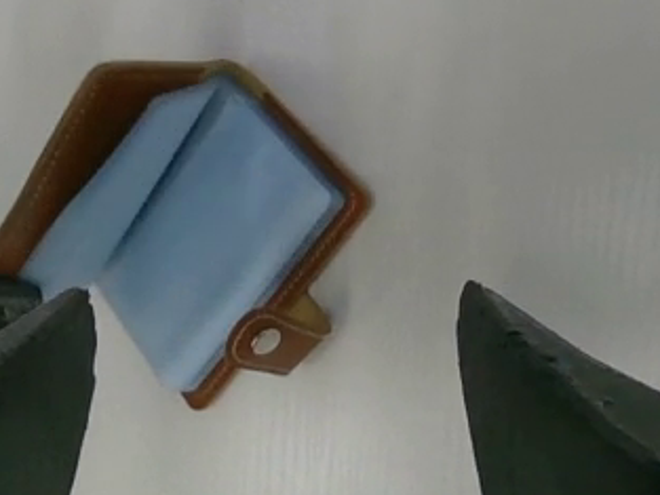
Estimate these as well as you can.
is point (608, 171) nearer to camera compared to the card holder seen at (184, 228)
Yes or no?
yes
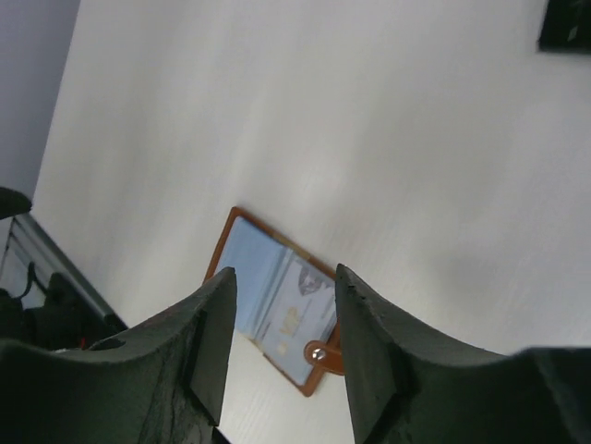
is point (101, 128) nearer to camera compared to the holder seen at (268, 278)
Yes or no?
no
